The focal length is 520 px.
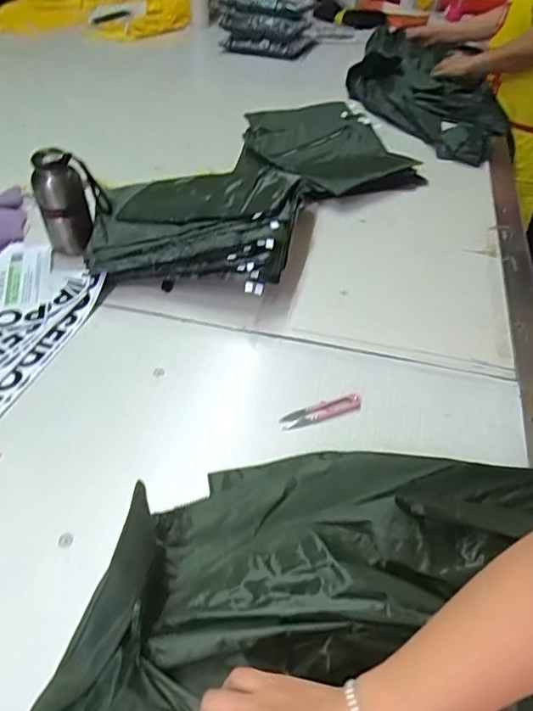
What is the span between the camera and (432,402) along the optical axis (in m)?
0.644

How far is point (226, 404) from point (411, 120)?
988 mm

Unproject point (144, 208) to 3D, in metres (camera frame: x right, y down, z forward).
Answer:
(-0.209, -0.253, 0.888)

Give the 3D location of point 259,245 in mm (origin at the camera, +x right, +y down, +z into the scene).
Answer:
(-10, -158, 743)

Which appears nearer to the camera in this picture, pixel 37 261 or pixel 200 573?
pixel 200 573

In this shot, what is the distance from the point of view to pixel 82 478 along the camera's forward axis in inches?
22.70

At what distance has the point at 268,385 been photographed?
0.661 m

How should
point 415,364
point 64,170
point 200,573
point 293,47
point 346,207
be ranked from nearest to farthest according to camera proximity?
point 200,573
point 415,364
point 64,170
point 346,207
point 293,47

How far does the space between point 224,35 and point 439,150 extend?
3.456 ft

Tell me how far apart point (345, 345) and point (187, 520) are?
32.7 centimetres

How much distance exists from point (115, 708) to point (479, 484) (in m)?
0.380

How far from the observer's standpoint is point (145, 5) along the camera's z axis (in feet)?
7.270

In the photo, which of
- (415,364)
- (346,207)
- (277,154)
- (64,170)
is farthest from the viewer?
(277,154)

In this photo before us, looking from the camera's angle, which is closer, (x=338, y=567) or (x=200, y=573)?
(x=338, y=567)

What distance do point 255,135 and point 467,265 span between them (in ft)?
1.806

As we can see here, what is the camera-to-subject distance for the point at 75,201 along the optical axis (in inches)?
32.27

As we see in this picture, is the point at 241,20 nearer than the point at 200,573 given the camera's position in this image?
No

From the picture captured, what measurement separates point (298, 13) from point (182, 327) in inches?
61.56

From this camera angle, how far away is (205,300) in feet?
2.515

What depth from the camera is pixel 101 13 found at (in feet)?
6.685

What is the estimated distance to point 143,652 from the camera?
425 millimetres

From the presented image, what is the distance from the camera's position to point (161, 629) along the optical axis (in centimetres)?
43.9

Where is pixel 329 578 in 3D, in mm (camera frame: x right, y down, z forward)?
(54, 189, 439)
